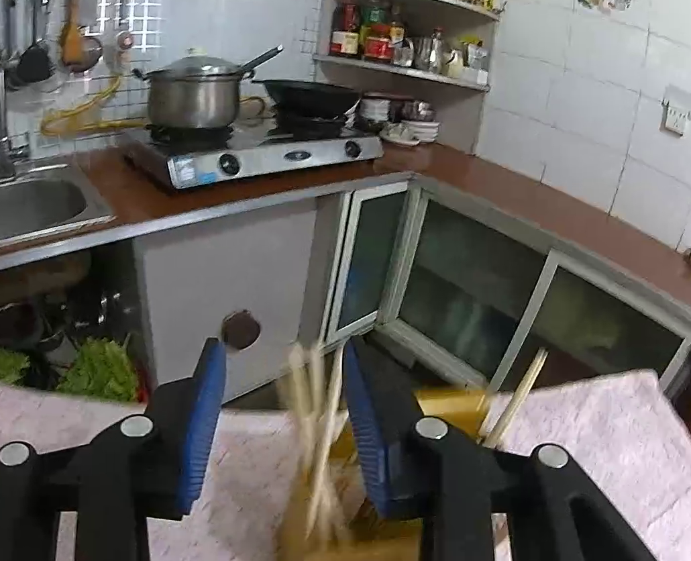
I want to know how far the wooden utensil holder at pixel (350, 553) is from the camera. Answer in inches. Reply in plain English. The wooden utensil holder at pixel (350, 553) has a depth from the camera of 7.8 in.
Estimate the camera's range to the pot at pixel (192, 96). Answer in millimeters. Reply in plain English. The estimated depth of the pot at pixel (192, 96) from the camera is 862 mm.
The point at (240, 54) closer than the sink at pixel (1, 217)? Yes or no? No
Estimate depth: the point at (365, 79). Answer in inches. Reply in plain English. The point at (365, 79) appears at a camera distance of 66.1 in.
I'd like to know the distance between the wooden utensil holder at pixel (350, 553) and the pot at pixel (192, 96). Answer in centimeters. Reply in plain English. Measured in 3D, the distance from the wooden utensil holder at pixel (350, 553) to the pot at pixel (192, 96) is 95.6 cm.
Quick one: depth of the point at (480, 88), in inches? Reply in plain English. The distance from the camera to the point at (480, 88) is 60.8 in.
